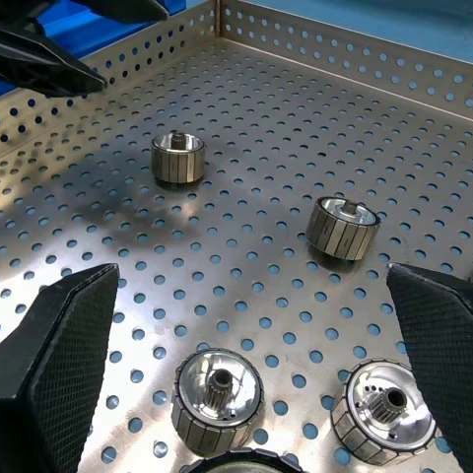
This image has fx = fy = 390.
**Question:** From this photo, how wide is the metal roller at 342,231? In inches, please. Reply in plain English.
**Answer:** The metal roller at 342,231 is roughly 1.4 inches across.

